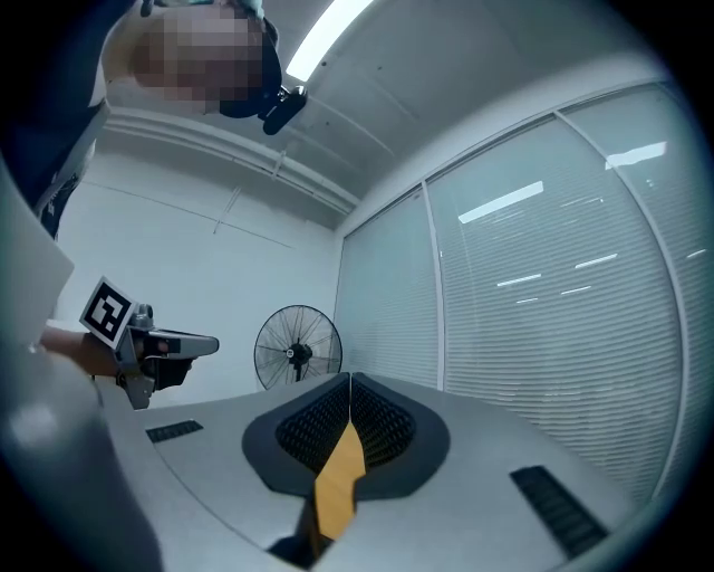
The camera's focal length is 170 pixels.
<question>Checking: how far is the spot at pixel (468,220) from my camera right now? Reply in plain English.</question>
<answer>Somewhere near 77.9 centimetres.</answer>
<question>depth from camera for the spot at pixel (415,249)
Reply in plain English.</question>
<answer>Close to 103.7 centimetres.</answer>
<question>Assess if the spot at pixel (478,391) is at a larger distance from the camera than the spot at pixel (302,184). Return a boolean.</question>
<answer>false</answer>
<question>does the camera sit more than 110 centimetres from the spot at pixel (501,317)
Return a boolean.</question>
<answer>false</answer>
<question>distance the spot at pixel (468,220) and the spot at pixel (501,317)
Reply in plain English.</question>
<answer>That's roughly 52.9 centimetres.</answer>
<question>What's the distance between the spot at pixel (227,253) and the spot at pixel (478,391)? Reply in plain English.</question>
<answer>That's roughly 195.2 centimetres.</answer>
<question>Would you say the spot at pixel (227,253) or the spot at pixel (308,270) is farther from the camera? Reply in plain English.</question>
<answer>The spot at pixel (308,270) is further.</answer>
